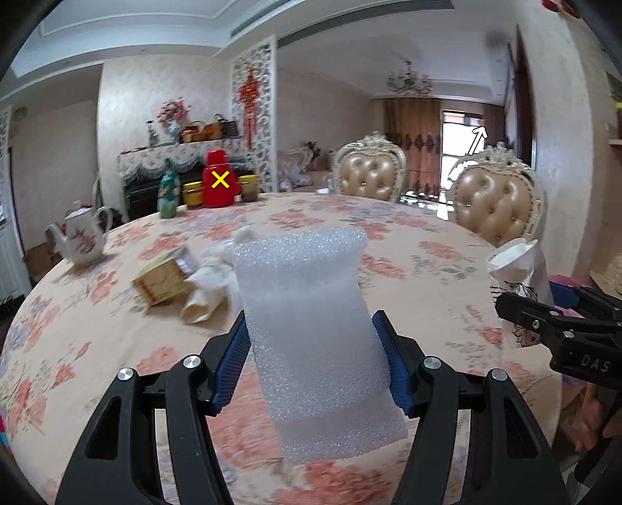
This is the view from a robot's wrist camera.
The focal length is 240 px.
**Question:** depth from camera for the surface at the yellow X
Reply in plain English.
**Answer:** The distance from the camera to the surface at the yellow X comes out to 88.0 centimetres.

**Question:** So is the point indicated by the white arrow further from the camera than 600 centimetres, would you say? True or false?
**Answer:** False.

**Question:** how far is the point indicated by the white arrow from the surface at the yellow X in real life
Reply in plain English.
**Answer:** The surface at the yellow X and the point indicated by the white arrow are 549.9 centimetres apart.

